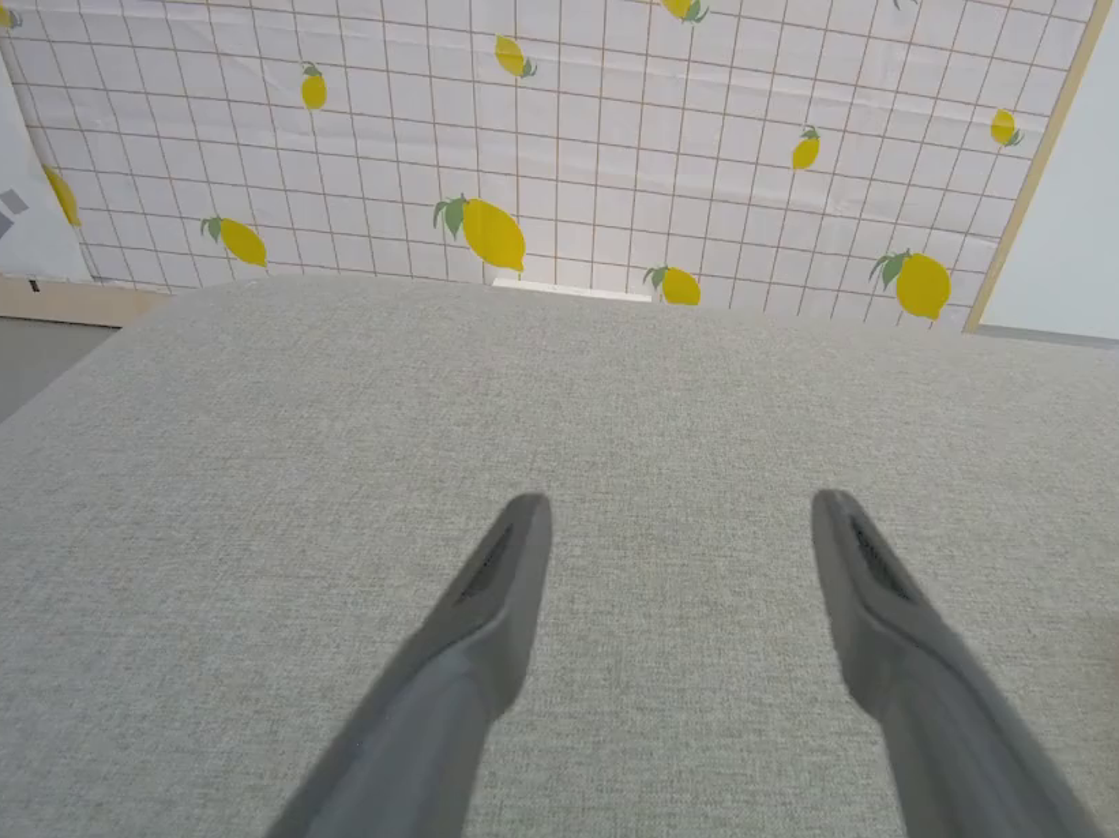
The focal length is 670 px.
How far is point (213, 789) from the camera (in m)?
0.17
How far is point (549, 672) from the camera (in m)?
0.20
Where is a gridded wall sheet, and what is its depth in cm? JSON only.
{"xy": [757, 154], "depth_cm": 80.8}
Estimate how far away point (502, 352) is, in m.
0.34
